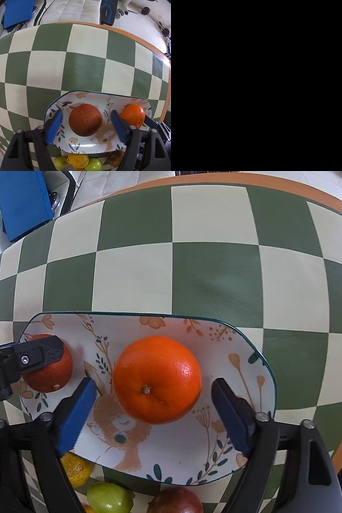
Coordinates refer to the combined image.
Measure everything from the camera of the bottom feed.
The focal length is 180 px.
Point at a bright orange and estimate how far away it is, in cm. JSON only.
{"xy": [157, 379], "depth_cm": 10.0}
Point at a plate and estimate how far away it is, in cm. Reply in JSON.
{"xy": [244, 341], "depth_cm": 11.0}
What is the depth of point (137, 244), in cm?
15.8
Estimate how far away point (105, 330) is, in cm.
15.0
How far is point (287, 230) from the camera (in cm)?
11.6
